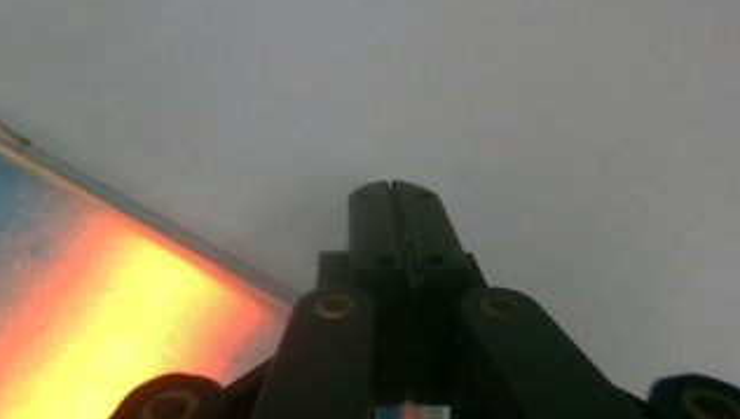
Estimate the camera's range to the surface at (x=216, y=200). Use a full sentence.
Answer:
The distance from the camera to the surface at (x=216, y=200) is 0.113m.
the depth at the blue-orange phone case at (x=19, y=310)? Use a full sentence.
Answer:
The camera's distance to the blue-orange phone case at (x=19, y=310) comes out to 0.097m.
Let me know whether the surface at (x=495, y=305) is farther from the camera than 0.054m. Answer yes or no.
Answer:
Yes
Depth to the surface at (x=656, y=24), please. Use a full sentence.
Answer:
By my estimate, the surface at (x=656, y=24) is 0.160m from the camera.
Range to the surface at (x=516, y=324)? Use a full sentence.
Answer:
In camera coordinates, the surface at (x=516, y=324) has a depth of 0.069m.
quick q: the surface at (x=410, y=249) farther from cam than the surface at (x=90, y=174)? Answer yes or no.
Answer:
No
